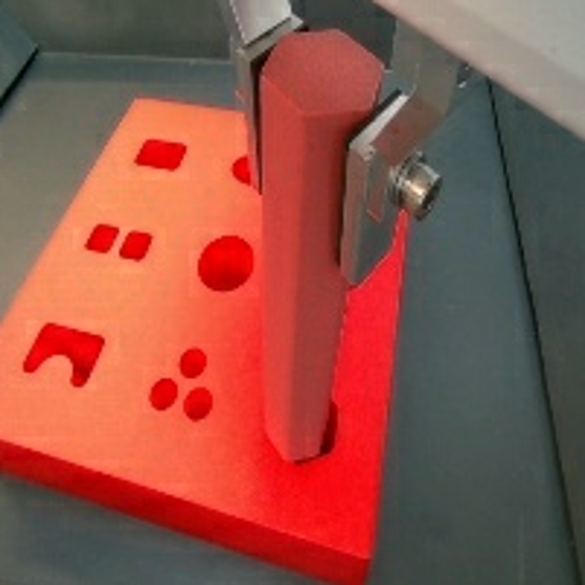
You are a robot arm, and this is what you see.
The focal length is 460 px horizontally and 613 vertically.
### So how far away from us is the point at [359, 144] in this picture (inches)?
Looks like 4.5 inches.

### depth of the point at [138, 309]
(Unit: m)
That's 0.272 meters.

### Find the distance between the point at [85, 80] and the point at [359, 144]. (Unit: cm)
My estimate is 45.9 centimeters.

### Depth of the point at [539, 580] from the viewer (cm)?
It's about 23.9 centimeters away.

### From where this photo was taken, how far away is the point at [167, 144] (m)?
Close to 0.350 meters.

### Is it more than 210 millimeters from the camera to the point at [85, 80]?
Yes.

